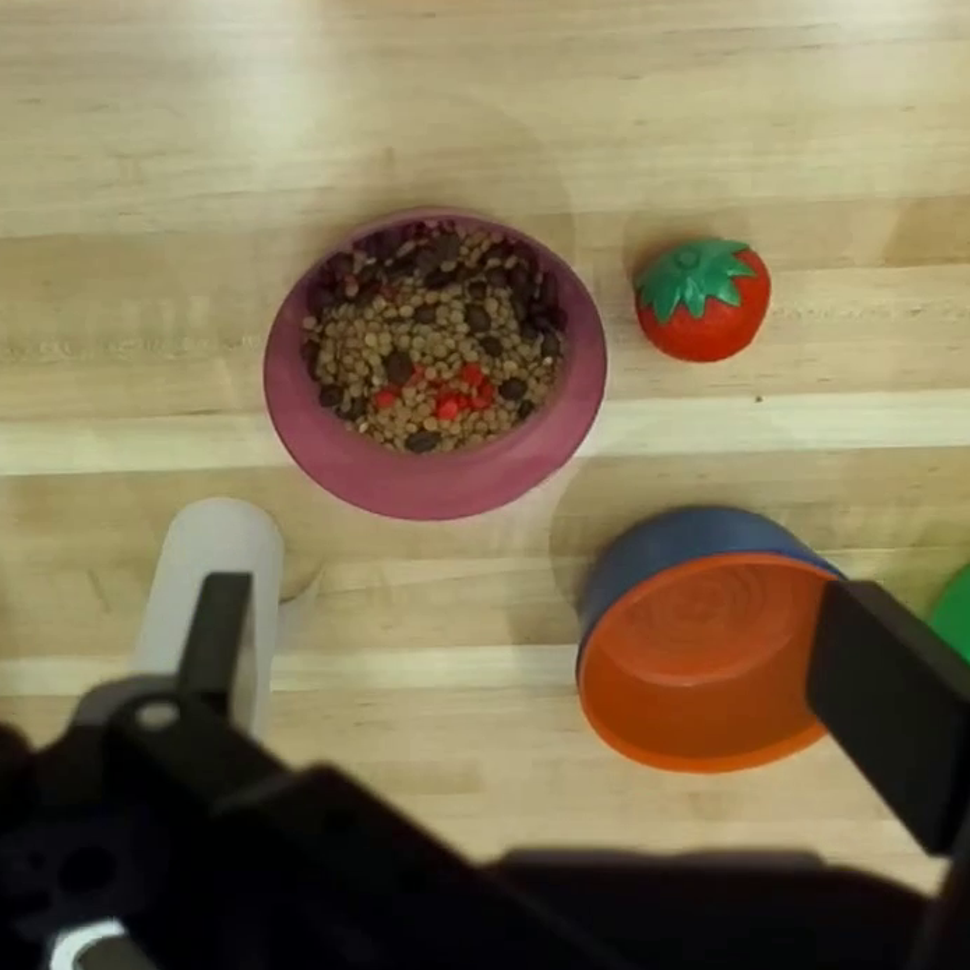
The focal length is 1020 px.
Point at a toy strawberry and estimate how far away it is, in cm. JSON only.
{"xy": [716, 314], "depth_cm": 34.6}
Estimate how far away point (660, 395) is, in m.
0.408
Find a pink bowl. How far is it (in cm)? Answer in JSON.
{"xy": [440, 482], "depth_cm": 39.9}
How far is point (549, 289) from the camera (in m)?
0.361
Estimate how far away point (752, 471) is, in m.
0.427
